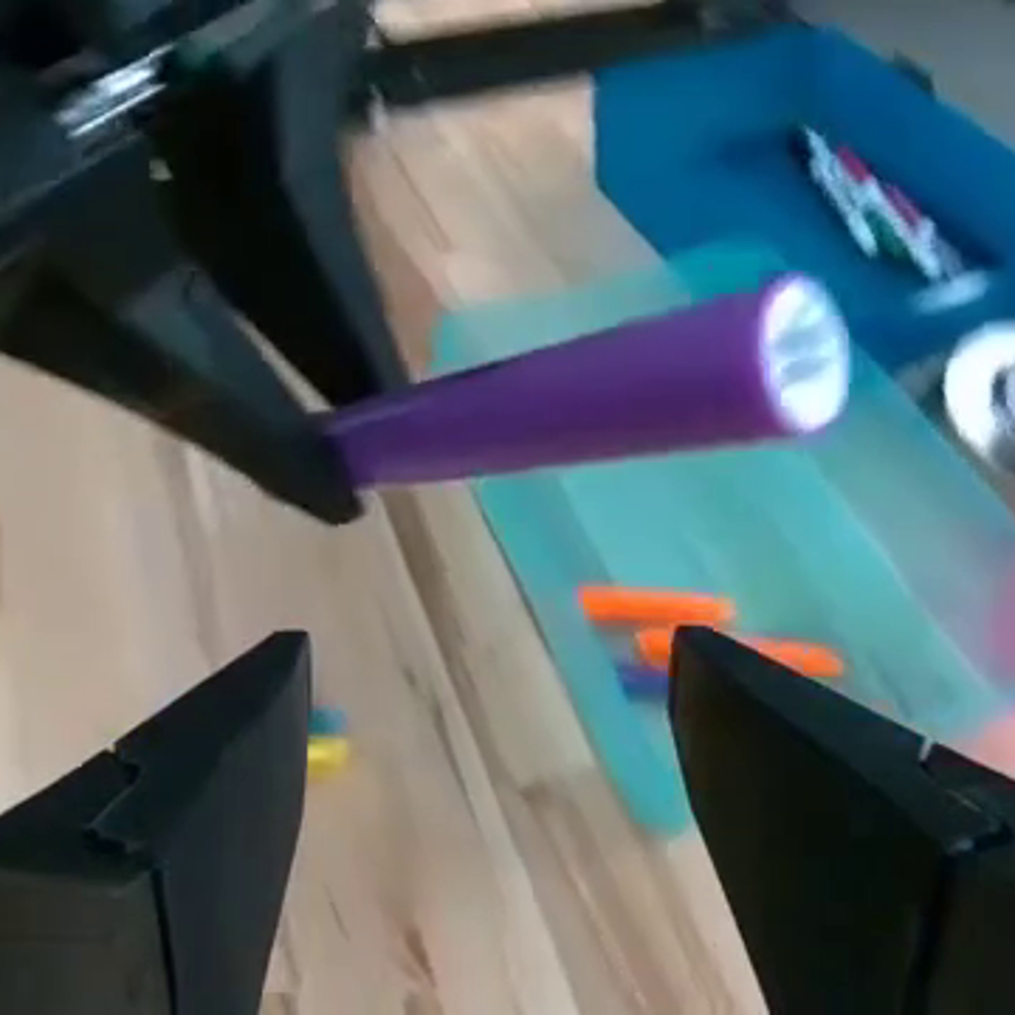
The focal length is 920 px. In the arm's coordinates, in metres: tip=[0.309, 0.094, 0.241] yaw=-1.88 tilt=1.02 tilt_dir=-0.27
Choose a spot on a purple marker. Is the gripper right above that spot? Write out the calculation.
Purple marker: pixel (714, 376)
Spot straight below the gripper: below the picture
Error right in the picture ≈ 0.021 m
Error up in the picture ≈ 0.011 m
Picture right, in the arm's axes = (cos(yaw), sin(yaw)) = (cos(-1.88), sin(-1.88)) = (-0.304, -0.953)
Picture up, in the arm's axes = (-sin(yaw), cos(yaw)) = (0.953, -0.304)
Move = error right * picture right + error up * picture up = 0.021 * (-0.304, -0.953) + 0.011 * (0.953, -0.304) = (0.004, -0.023) m
New position = tip + move = (0.309, 0.094) + (0.004, -0.023) = (0.313, 0.071) m
Distance to move = sqrt(0.004^2 + (-0.023)^2) = 0.023 m
Lined up (within 0.02 m)? 0.023 >= 0.02, so no
